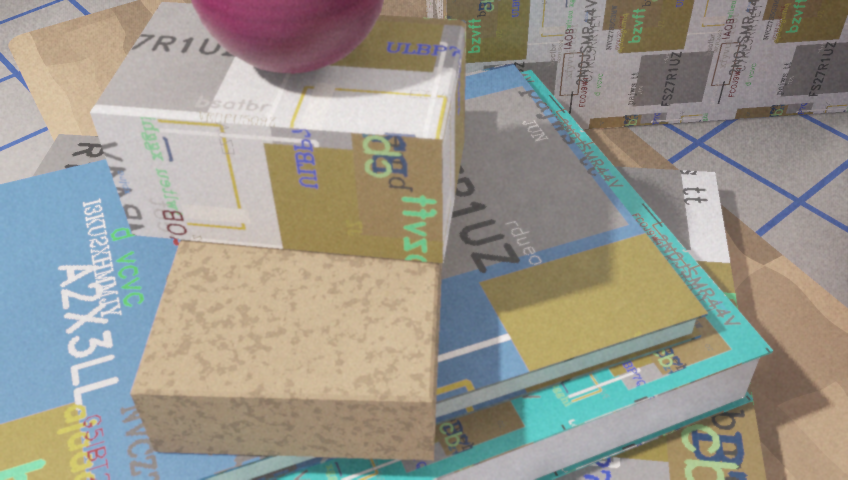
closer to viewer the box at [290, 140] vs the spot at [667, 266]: the box at [290, 140]
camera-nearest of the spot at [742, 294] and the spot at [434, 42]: the spot at [434, 42]
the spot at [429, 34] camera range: 21.6 cm
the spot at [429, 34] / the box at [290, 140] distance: 4.5 cm
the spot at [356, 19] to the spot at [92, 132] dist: 22.1 cm
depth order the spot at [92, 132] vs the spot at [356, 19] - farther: the spot at [92, 132]
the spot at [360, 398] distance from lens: 19.2 cm
